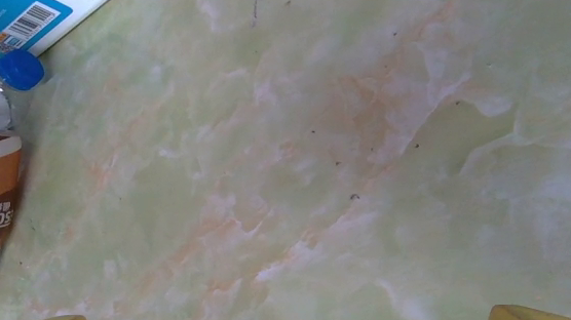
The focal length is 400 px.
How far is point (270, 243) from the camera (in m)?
0.211
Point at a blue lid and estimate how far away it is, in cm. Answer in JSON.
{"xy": [21, 70], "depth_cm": 32.2}
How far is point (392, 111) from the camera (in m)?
0.190
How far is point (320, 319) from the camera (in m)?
0.190
